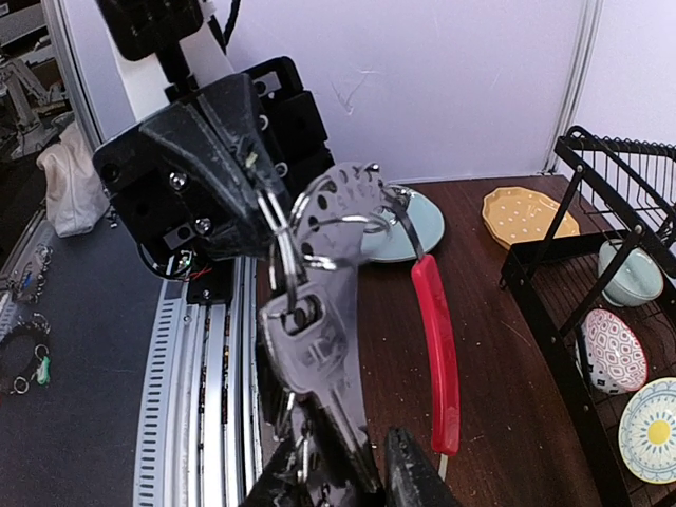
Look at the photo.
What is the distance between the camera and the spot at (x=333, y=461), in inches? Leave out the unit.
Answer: 2.7
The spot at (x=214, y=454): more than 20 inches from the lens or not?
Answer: No
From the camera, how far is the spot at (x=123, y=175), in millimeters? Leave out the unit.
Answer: 122
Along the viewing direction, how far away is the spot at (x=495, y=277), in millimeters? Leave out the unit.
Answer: 521
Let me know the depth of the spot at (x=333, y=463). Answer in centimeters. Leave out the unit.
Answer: 6.8
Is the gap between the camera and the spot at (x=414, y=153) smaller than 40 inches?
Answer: Yes
